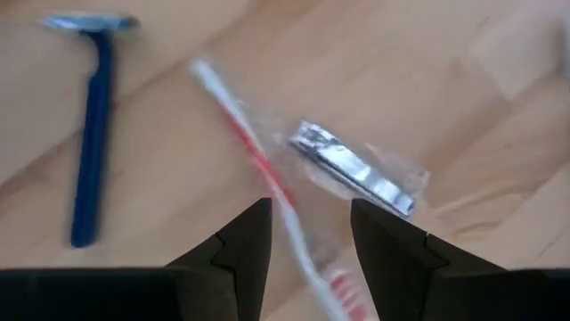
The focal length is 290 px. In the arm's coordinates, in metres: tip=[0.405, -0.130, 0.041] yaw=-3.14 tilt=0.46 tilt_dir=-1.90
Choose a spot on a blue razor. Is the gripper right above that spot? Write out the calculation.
Blue razor: at (89, 134)
Going straight down, the gripper lands at: (293, 206)
Error right in the image ≈ -0.101 m
Error up in the image ≈ 0.036 m
Image right, in the arm's axes = (cos(yaw), sin(yaw)) = (cos(-3.14), sin(-3.14)) = (-1.000, -0.002)
Image up, in the arm's axes = (-sin(yaw), cos(yaw)) = (0.002, -1.000)
Move = error right × image right + error up × image up = -0.101 × (-1.000, -0.002) + 0.036 × (0.002, -1.000) = (0.101, -0.036) m
New position = tip + move = (0.405, -0.130) + (0.101, -0.036) = (0.506, -0.166) m
Length of the move = √(0.101² + (-0.036)²) = 0.107 m
Lined up (within 0.02 m)? 0.107 ≥ 0.02, so no
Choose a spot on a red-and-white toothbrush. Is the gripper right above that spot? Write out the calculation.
Red-and-white toothbrush: at (268, 168)
Going straight down, the gripper lands at: (293, 206)
Error right in the image ≈ -0.013 m
Error up in the image ≈ 0.020 m
Image right, in the arm's axes = (cos(yaw), sin(yaw)) = (cos(-3.14), sin(-3.14)) = (-1.000, -0.002)
Image up, in the arm's axes = (-sin(yaw), cos(yaw)) = (0.002, -1.000)
Move = error right × image right + error up × image up = -0.013 × (-1.000, -0.002) + 0.020 × (0.002, -1.000) = (0.013, -0.020) m
New position = tip + move = (0.405, -0.130) + (0.013, -0.020) = (0.418, -0.150) m
Length of the move = √(0.013² + (-0.020)²) = 0.024 m
Lined up (within 0.02 m)? 0.024 ≥ 0.02, so no
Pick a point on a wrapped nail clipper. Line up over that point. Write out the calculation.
Wrapped nail clipper: at (351, 169)
Going straight down, the gripper lands at: (293, 206)
Error right in the image ≈ 0.028 m
Error up in the image ≈ 0.019 m
Image right, in the arm's axes = (cos(yaw), sin(yaw)) = (cos(-3.14), sin(-3.14)) = (-1.000, -0.002)
Image up, in the arm's axes = (-sin(yaw), cos(yaw)) = (0.002, -1.000)
Move = error right × image right + error up × image up = 0.028 × (-1.000, -0.002) + 0.019 × (0.002, -1.000) = (-0.028, -0.019) m
New position = tip + move = (0.405, -0.130) + (-0.028, -0.019) = (0.377, -0.149) m
Length of the move = √((-0.028)² + (-0.019)²) = 0.034 m
Lined up before the move (within 0.02 m)? 0.034 ≥ 0.02, so no
